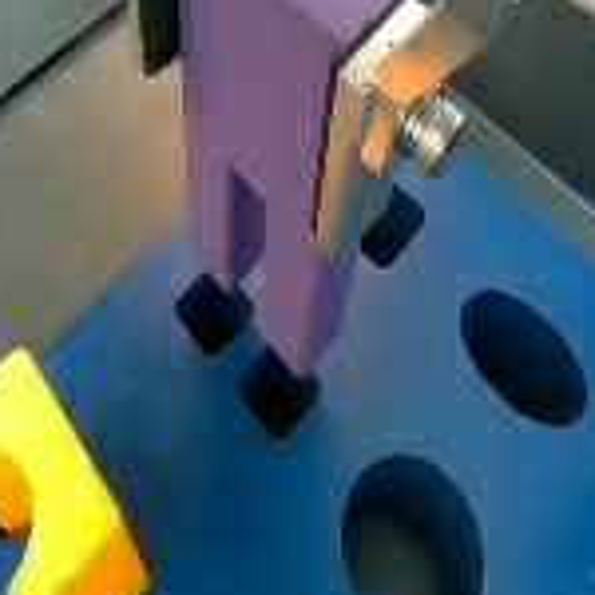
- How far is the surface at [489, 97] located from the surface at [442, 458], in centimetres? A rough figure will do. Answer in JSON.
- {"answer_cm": 18}
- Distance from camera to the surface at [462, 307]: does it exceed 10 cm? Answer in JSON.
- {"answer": true}
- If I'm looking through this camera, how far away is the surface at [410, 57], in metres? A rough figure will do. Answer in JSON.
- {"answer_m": 0.10}
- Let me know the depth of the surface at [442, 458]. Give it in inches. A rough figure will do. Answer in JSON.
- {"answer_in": 8}
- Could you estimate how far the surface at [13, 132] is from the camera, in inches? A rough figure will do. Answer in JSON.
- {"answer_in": 12}
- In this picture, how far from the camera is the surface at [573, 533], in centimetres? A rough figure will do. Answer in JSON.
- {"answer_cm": 20}
